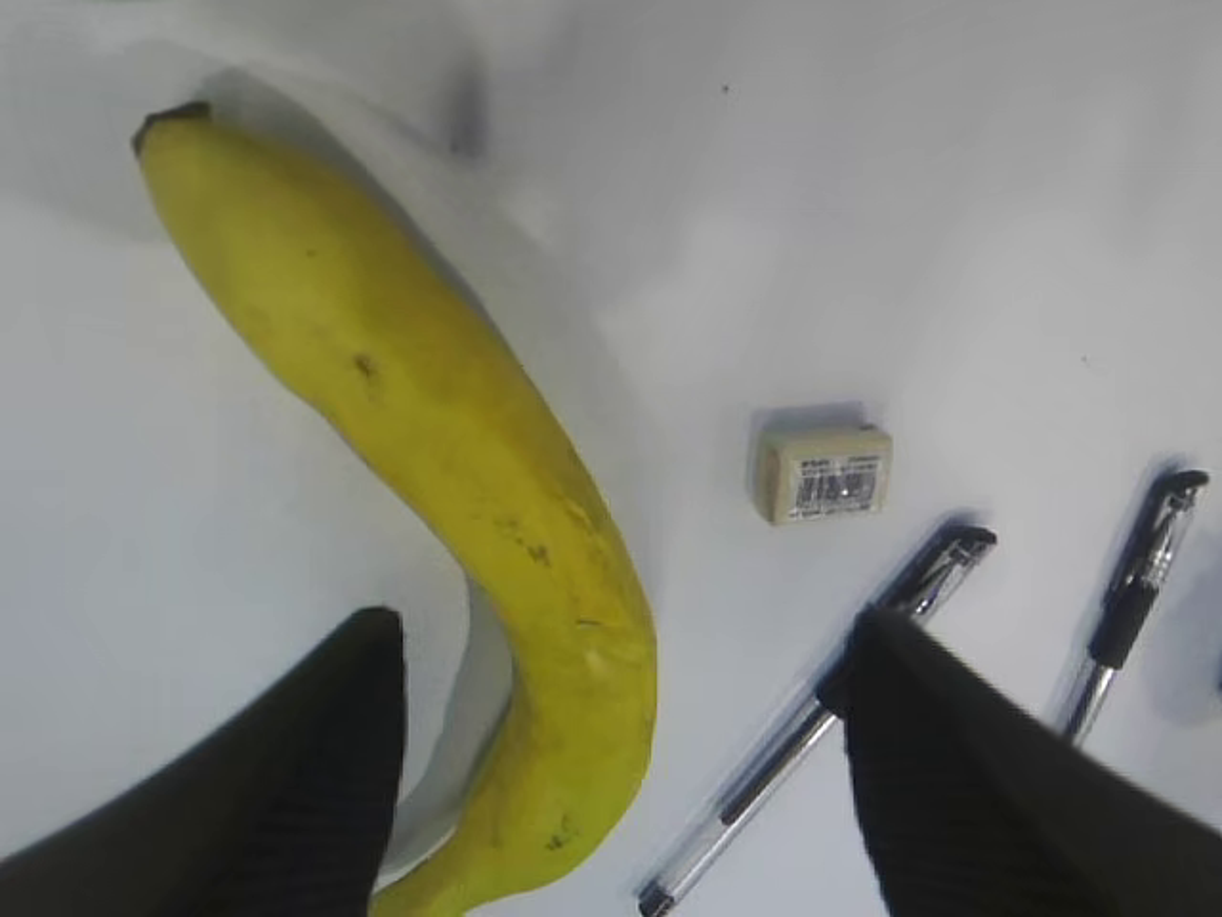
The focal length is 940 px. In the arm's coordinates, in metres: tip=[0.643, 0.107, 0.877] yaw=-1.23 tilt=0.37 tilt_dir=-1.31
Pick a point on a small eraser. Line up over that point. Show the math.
Small eraser: at (812, 472)
Spot straight below the gripper: (514, 485)
Offset right in the picture ~ 0.080 m
Offset up in the picture ~ -0.021 m
Picture right, in the arm's axes = (cos(yaw), sin(yaw)) = (cos(-1.23), sin(-1.23)) = (0.334, -0.942)
Picture up, in the arm's axes = (-sin(yaw), cos(yaw)) = (0.942, 0.334)
Move = offset right * picture right + offset up * picture up = 0.080 * (0.334, -0.942) + (-0.021) * (0.942, 0.334) = (0.007, -0.082) m
New position = tip + move = (0.643, 0.107) + (0.007, -0.082) = (0.650, 0.025) m
Length of the move = sqrt(0.007**2 + (-0.082)**2) = 0.082 m
Lined up before the move (within 0.02 m)? 0.082 >= 0.02, so no
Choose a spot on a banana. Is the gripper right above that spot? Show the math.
Banana: at (337, 300)
Spot straight below the gripper: (514, 485)
Offset right in the picture ~ -0.027 m
Offset up in the picture ~ 0.036 m
Picture right, in the arm's axes = (cos(yaw), sin(yaw)) = (cos(-1.23), sin(-1.23)) = (0.334, -0.942)
Picture up, in the arm's axes = (-sin(yaw), cos(yaw)) = (0.942, 0.334)
Move = offset right * picture right + offset up * picture up = -0.027 * (0.334, -0.942) + 0.036 * (0.942, 0.334) = (0.025, 0.037) m
New position = tip + move = (0.643, 0.107) + (0.025, 0.037) = (0.668, 0.144) m
Length of the move = sqrt(0.025**2 + 0.037**2) = 0.045 m
Lined up (within 0.02 m)? 0.045 >= 0.02, so no
